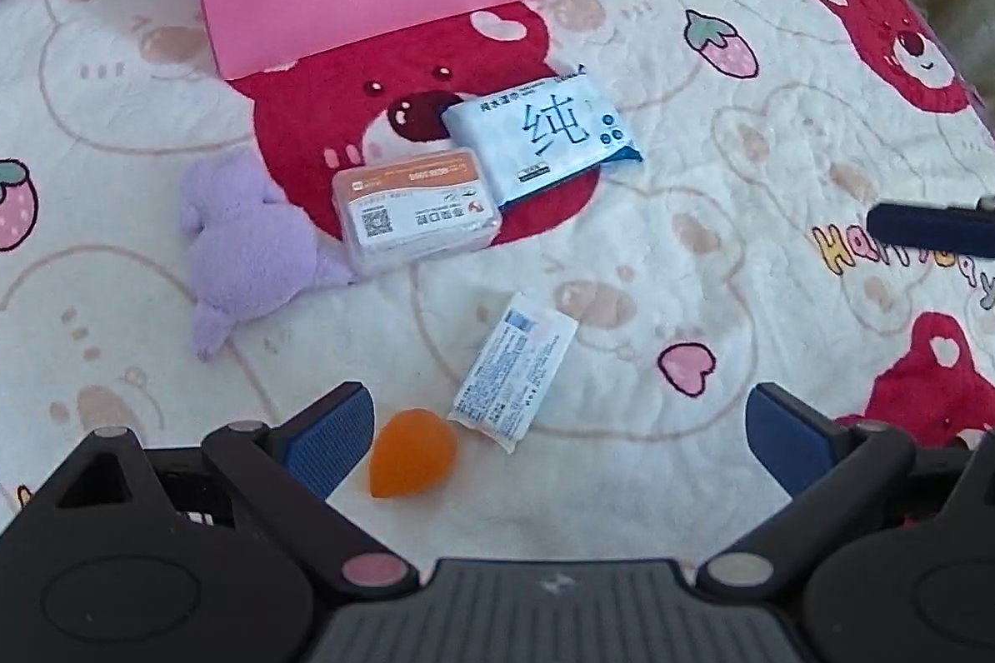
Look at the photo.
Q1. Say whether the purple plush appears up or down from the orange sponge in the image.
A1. up

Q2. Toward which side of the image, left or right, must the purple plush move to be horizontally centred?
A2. right

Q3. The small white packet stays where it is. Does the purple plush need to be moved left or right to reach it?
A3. right

